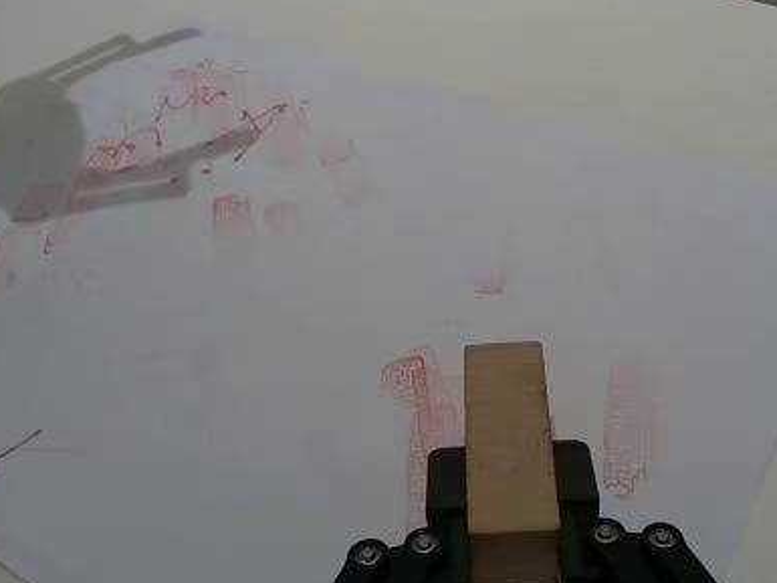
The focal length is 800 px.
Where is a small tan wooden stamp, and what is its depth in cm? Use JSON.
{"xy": [509, 426], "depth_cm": 16.5}
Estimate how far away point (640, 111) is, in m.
0.285
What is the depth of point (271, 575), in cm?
18.6
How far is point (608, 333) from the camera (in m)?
0.226
